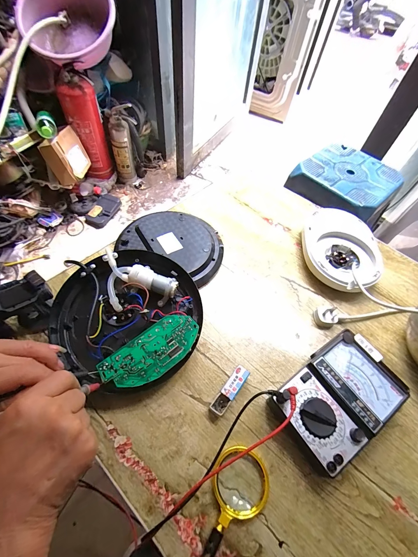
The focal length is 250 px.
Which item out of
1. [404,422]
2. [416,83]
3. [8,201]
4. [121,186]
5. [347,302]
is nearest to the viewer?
[404,422]

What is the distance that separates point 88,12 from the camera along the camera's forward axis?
97.3 cm

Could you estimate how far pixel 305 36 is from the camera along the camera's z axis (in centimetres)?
153.2

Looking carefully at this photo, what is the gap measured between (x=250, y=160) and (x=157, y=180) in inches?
41.33

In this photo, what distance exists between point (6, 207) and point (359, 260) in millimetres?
1230

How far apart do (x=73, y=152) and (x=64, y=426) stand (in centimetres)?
114.6

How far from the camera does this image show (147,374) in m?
0.34

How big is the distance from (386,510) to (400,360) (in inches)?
8.39

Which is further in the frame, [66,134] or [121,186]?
[121,186]

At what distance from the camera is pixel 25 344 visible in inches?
11.88

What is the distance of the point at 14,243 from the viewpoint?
1003 mm

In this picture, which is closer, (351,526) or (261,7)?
(351,526)

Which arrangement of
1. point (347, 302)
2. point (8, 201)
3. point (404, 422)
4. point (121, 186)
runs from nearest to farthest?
1. point (404, 422)
2. point (347, 302)
3. point (8, 201)
4. point (121, 186)

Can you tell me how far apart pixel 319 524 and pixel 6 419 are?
0.36 metres

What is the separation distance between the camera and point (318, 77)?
7.130 ft

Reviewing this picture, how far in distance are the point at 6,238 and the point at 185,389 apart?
39.88 inches

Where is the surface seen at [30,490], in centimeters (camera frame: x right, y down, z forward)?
(-14.2, 16.8, 20.1)

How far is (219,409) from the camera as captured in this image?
13.88 inches

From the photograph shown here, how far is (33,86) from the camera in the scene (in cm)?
100.9

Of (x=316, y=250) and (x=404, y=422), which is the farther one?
(x=316, y=250)

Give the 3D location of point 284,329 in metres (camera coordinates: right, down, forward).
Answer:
(0.132, 0.090, 0.444)

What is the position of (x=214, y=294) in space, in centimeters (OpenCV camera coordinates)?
(1.0, 2.9, 47.0)

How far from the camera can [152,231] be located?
20.48 inches
